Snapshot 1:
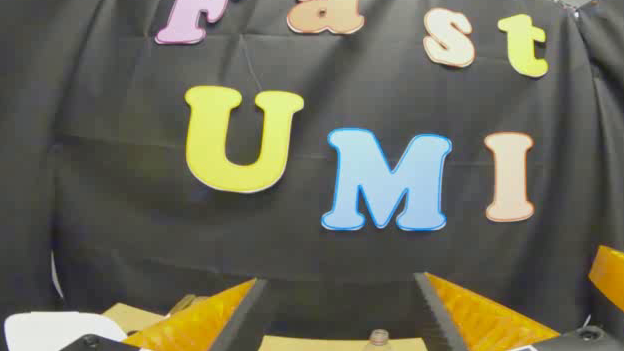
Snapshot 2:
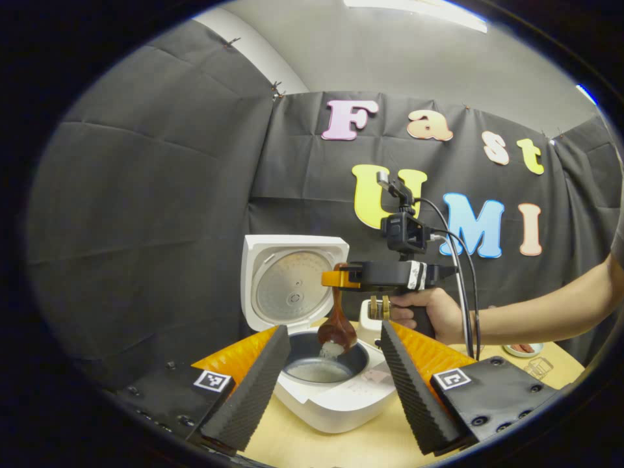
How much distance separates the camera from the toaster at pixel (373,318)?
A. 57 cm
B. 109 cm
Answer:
A
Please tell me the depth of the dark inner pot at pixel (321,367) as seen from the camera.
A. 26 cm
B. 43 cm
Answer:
B
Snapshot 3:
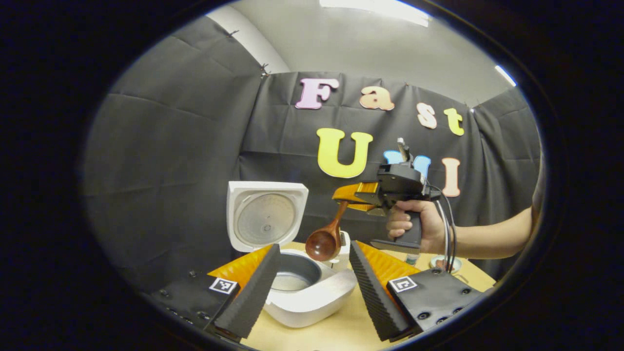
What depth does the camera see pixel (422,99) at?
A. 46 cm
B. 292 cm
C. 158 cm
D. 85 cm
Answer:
D
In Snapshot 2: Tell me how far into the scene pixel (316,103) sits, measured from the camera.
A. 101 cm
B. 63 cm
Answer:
A
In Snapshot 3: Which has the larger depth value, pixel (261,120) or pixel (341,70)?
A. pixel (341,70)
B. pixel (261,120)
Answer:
A
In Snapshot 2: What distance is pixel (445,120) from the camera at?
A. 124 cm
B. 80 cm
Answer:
B
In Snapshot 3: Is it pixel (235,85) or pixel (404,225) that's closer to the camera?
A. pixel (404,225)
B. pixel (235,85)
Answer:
A
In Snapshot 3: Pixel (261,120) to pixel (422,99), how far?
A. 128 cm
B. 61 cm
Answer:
A
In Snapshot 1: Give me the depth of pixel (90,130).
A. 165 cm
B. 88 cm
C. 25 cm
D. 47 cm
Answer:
B
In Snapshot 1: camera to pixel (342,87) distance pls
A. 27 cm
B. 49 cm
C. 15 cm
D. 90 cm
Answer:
D
